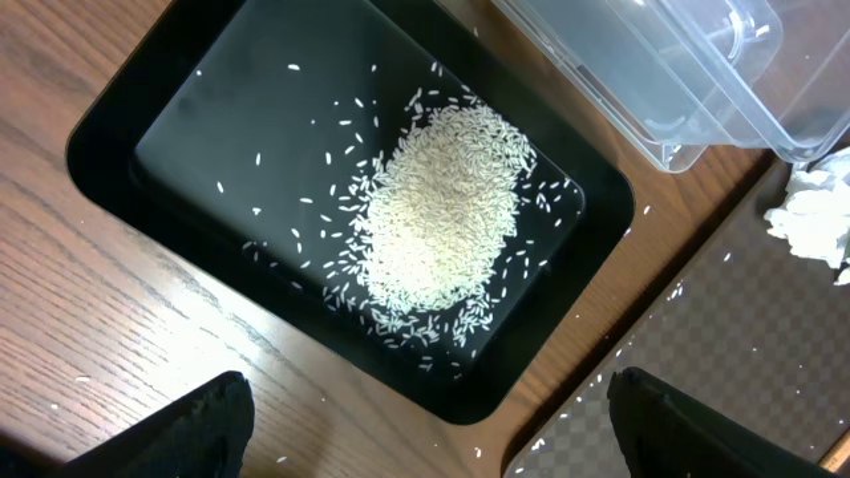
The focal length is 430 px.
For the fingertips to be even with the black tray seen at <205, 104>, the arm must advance 0.182 metres.
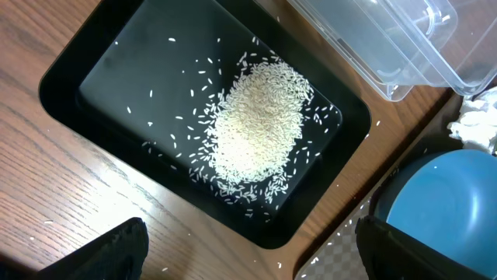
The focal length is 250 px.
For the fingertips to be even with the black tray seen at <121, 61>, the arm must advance 0.183 metres.
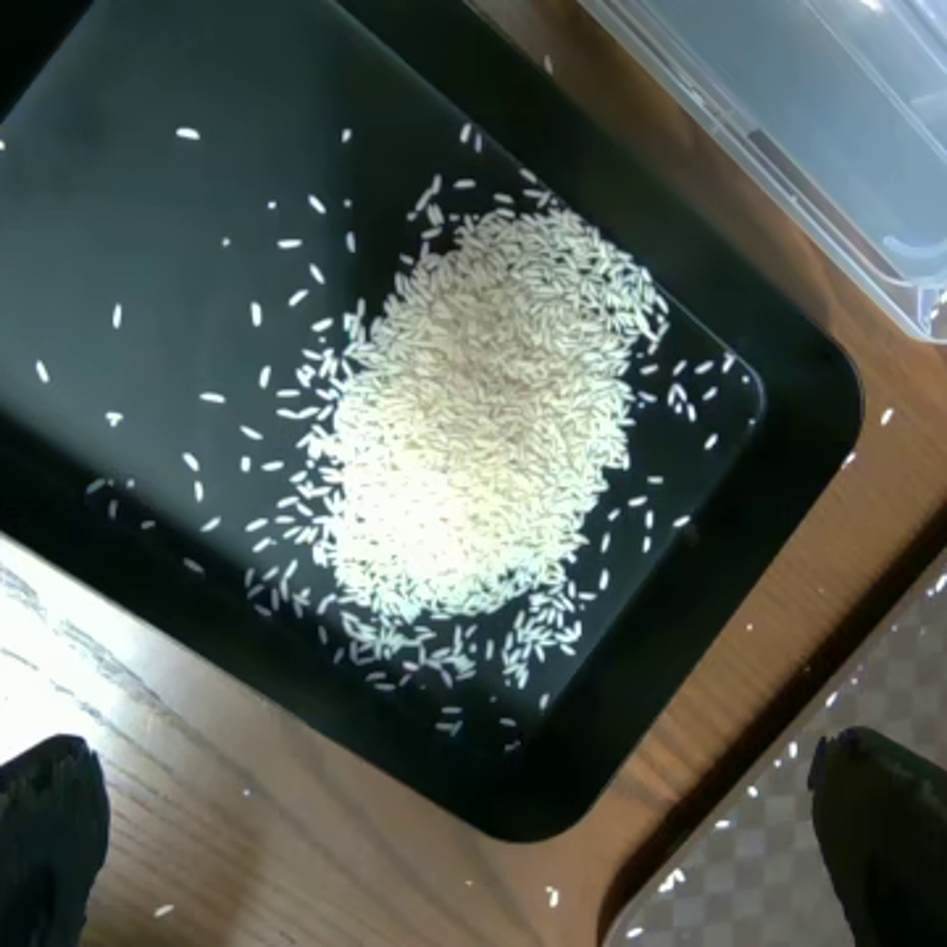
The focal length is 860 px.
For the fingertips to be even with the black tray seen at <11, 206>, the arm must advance 0.182 metres.
